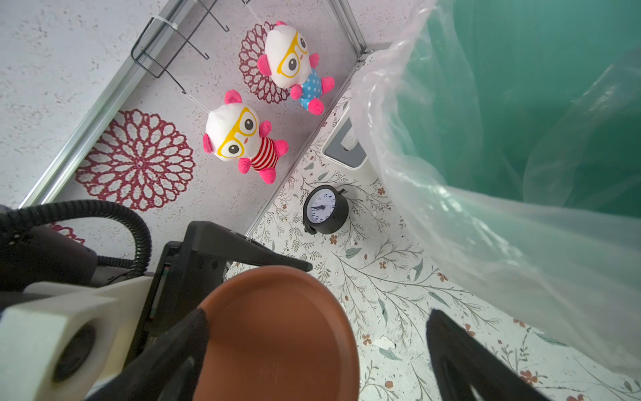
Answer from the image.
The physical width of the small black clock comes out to 93 mm.
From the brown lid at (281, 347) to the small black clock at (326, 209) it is 344 mm.
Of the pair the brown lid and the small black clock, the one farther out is the small black clock.
